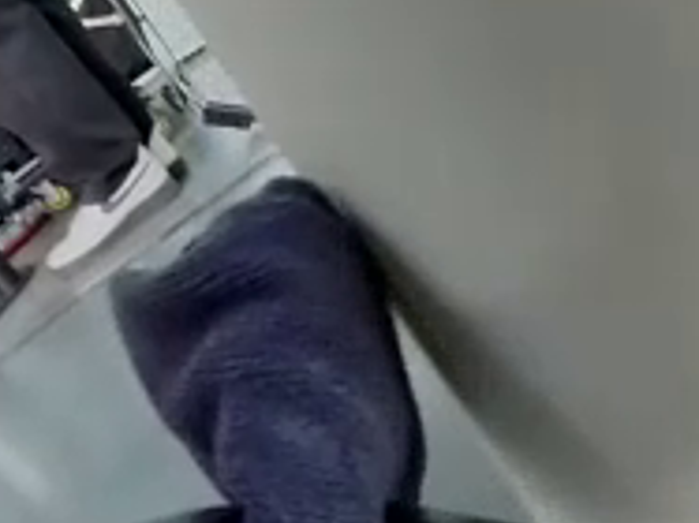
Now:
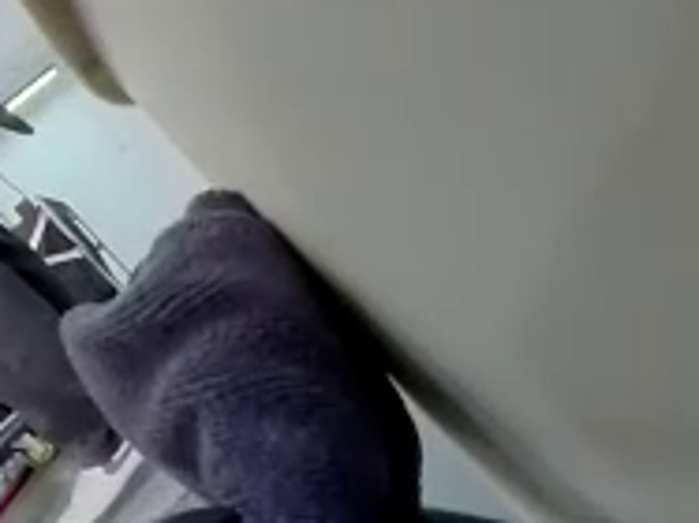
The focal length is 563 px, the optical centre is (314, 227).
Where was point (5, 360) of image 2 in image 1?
[24, 93]
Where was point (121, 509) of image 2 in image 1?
[117, 242]
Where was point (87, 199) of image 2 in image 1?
out of view
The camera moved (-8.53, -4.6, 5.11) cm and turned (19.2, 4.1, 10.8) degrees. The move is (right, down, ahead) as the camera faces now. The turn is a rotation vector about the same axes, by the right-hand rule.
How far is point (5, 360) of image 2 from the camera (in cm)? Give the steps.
Same point in image 1: (24, 93)
Lens distortion: too large to triangulate
Estimated depth ≈ 88.3 cm
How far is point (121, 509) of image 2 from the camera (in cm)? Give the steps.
Same point in image 1: (117, 242)
Lens distortion: too large to triangulate
Estimated depth ≈ 91.3 cm
